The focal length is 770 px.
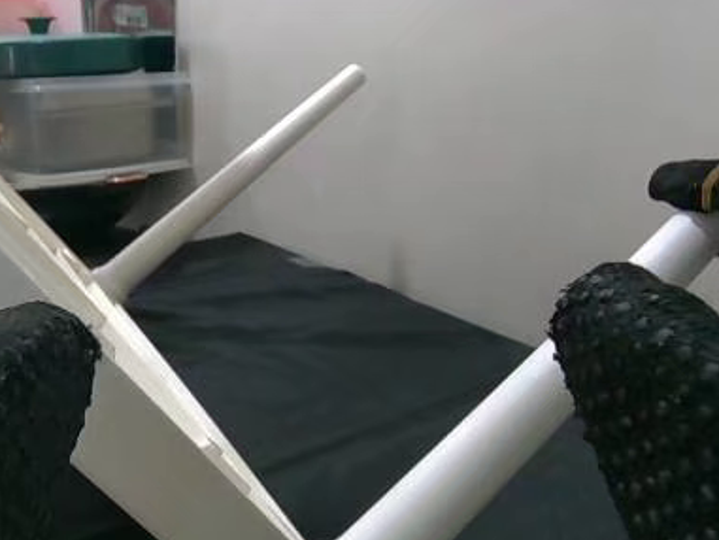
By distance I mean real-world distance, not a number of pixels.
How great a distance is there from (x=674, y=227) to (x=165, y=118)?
89.9 cm

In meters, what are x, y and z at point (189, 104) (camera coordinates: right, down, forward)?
(-0.272, -0.264, 1.196)

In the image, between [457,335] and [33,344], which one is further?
[457,335]

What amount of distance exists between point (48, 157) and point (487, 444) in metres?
0.872

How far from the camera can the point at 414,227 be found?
3.110 ft

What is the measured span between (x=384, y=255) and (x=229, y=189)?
11.57 inches

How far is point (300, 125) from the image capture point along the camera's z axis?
0.790 meters

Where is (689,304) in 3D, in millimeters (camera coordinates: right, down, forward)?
(35, 4, 87)

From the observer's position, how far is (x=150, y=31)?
3.954ft

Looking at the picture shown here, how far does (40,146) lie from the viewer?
1.036 metres

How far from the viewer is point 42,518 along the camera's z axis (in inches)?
3.01

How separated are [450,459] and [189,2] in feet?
3.185

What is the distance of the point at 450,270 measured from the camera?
0.925 metres

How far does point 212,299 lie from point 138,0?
60.4 centimetres

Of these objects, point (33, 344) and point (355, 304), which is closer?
point (33, 344)

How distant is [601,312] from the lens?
9.2cm

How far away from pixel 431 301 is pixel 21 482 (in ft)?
2.898

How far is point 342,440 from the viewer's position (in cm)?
61.5

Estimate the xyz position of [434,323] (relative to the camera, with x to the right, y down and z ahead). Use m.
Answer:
(0.083, 0.061, 0.881)

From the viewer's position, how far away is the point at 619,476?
3.45 inches
